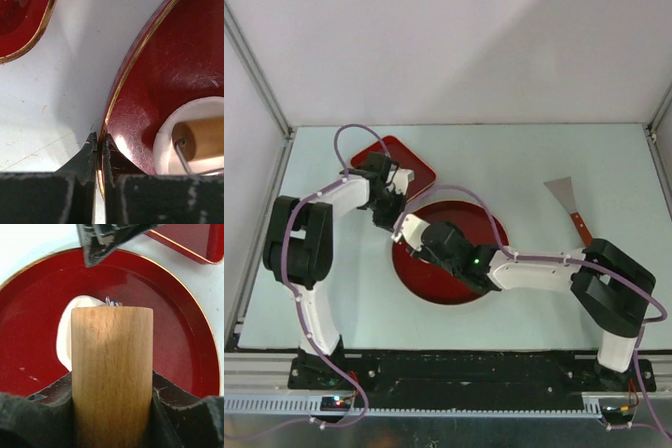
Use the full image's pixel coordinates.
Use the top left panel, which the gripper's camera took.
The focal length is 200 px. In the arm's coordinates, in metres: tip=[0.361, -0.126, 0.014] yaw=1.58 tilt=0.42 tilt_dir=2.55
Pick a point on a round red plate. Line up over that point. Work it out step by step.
Round red plate: pixel (203, 56)
Spot straight below the gripper: (101, 137)
Error right in the image ≈ 0.071 m
Error up in the image ≈ 0.055 m
Image right, in the arm's axes = (cos(yaw), sin(yaw)) = (cos(1.58), sin(1.58)) = (-0.009, 1.000)
Image up, in the arm's axes = (-sin(yaw), cos(yaw)) = (-1.000, -0.009)
Move = error right · image right + error up · image up = 0.071 · (-0.009, 1.000) + 0.055 · (-1.000, -0.009) = (-0.056, 0.071) m
New position = tip + move = (0.361, -0.126) + (-0.056, 0.071) = (0.305, -0.055) m
Length of the move = √((-0.056)² + 0.071²) = 0.090 m
Lined up before moving (within 0.02 m)? 0.090 ≥ 0.02, so no
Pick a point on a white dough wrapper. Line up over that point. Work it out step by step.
White dough wrapper: pixel (203, 105)
Spot straight below the gripper: (101, 137)
Error right in the image ≈ 0.078 m
Error up in the image ≈ 0.019 m
Image right, in the arm's axes = (cos(yaw), sin(yaw)) = (cos(1.58), sin(1.58)) = (-0.009, 1.000)
Image up, in the arm's axes = (-sin(yaw), cos(yaw)) = (-1.000, -0.009)
Move = error right · image right + error up · image up = 0.078 · (-0.009, 1.000) + 0.019 · (-1.000, -0.009) = (-0.020, 0.078) m
New position = tip + move = (0.361, -0.126) + (-0.020, 0.078) = (0.341, -0.048) m
Length of the move = √((-0.020)² + 0.078²) = 0.081 m
Lined up before moving (within 0.02 m)? 0.081 ≥ 0.02, so no
